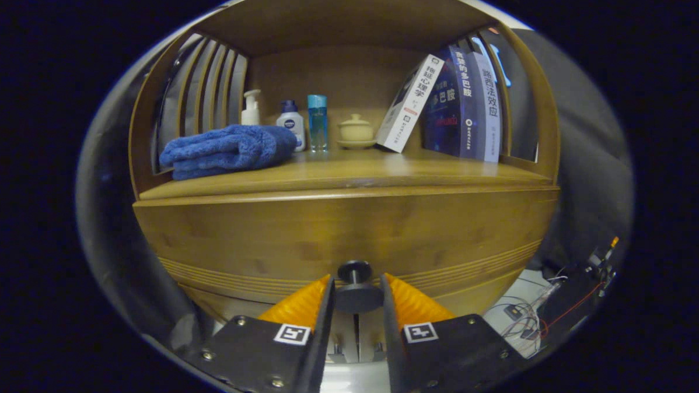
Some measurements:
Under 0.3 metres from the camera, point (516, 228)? Yes
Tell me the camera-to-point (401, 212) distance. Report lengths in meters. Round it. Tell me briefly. Along the camera's viewing axis, point (401, 212) is 0.13 metres out.
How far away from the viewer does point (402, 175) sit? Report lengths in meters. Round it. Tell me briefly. Looking through the camera, point (402, 175) is about 0.14 metres away.
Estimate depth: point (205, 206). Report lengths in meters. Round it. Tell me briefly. The distance between the lens and point (205, 206) is 0.12 metres.
